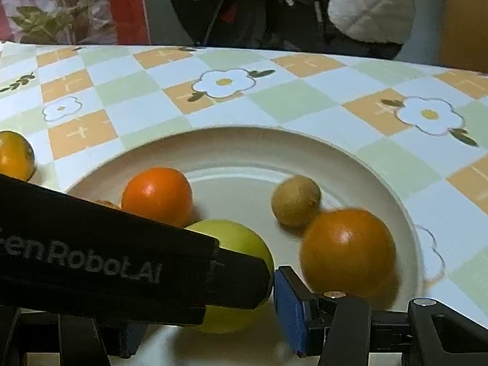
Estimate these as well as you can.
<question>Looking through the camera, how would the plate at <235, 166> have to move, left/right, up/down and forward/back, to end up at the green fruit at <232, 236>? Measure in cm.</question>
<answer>0.6 to the left, 2.9 down, 11.1 back</answer>
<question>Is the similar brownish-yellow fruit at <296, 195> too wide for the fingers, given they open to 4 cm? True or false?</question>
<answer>False</answer>
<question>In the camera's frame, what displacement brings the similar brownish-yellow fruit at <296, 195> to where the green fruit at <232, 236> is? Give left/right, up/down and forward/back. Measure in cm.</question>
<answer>3.5 to the left, 1.2 down, 6.5 back</answer>
